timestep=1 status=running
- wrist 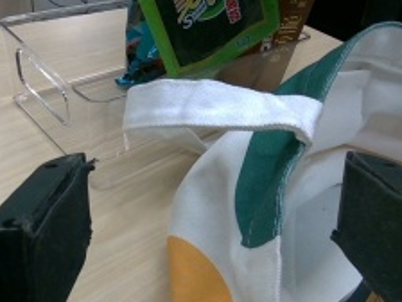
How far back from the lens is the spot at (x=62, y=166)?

Approx. 0.091 m

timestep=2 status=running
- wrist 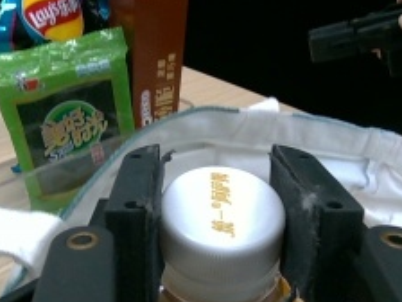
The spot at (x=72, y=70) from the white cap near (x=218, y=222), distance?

Approx. 0.252 m

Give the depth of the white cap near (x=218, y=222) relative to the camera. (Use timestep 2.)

Approx. 0.088 m

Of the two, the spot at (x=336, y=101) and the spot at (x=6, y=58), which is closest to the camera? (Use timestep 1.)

The spot at (x=336, y=101)

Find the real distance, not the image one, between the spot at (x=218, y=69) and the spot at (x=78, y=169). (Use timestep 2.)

Approx. 1.216 m

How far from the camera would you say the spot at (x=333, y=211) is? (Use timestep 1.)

Approx. 0.306 m

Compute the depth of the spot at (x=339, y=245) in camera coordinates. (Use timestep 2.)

Approx. 0.078 m

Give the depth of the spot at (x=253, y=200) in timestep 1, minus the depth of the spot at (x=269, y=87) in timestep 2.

-1.191 m

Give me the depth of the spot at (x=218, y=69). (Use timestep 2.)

Approx. 1.480 m

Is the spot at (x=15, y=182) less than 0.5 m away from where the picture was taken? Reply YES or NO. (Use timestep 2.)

YES

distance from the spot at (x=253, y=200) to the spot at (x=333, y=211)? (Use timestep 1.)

Approx. 0.159 m

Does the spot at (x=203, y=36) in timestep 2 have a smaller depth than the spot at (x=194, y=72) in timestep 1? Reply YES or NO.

NO

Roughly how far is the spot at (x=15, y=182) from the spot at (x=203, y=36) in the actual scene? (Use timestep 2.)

Approx. 1.284 m

